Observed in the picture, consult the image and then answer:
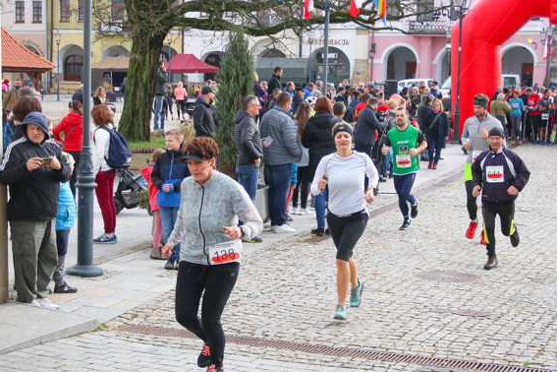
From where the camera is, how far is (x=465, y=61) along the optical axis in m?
24.8

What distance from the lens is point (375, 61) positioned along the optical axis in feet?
193

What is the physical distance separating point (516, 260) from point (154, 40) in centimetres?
1369

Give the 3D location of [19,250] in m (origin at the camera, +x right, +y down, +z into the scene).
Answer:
(-2.43, 0.60, 7.97)

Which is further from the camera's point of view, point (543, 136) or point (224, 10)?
point (543, 136)

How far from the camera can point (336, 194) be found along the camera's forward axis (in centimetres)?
810

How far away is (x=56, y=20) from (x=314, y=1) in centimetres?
4667

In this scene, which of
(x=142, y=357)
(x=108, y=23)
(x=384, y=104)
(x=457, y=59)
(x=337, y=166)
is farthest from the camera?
(x=457, y=59)

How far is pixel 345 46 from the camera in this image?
58659 millimetres

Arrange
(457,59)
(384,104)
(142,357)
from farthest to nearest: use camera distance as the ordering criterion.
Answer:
(457,59), (384,104), (142,357)

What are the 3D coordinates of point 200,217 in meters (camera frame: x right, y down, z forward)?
(-0.55, 0.22, 6.01)

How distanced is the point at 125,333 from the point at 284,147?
5.23 meters

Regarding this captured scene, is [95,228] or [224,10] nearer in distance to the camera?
[95,228]

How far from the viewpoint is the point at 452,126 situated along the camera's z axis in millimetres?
27719

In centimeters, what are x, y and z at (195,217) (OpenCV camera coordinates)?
(-59, 22, 603)

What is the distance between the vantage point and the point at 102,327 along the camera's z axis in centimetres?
768

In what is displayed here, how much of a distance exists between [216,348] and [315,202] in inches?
258

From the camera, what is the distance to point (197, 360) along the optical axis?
6225 mm

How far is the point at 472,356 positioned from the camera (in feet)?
22.3

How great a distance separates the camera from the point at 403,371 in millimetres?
6402

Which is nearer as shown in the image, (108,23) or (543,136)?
(108,23)

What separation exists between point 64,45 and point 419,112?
4582cm

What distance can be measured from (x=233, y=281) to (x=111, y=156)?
5.30 meters
